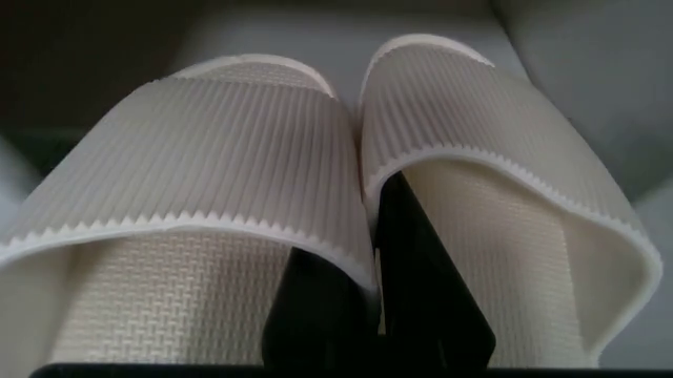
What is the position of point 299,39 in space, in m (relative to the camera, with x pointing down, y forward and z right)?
(-0.156, 0.360, -0.036)

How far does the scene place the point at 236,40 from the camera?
338 mm

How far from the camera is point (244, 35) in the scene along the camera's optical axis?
346 millimetres

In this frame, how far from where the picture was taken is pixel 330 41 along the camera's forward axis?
360 mm

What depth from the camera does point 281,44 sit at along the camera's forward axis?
1.179 ft

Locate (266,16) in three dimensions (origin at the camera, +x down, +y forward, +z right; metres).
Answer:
(-0.177, 0.354, -0.069)

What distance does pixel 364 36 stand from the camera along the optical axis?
0.359 metres

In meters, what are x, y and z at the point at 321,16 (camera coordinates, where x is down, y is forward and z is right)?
(-0.177, 0.355, -0.013)

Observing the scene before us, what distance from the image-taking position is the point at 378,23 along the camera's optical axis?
1.172ft

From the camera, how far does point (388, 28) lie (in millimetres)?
358

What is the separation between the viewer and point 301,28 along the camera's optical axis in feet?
1.171

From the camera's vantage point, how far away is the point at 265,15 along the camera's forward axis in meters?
0.354
